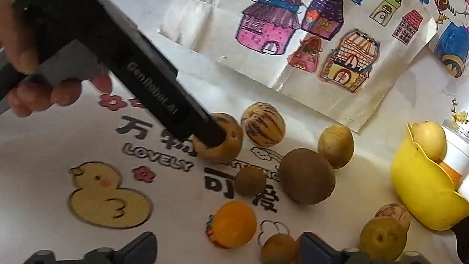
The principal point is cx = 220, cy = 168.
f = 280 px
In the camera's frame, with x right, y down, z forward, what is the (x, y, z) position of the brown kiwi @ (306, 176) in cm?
(7.5, 0.6, 25.9)

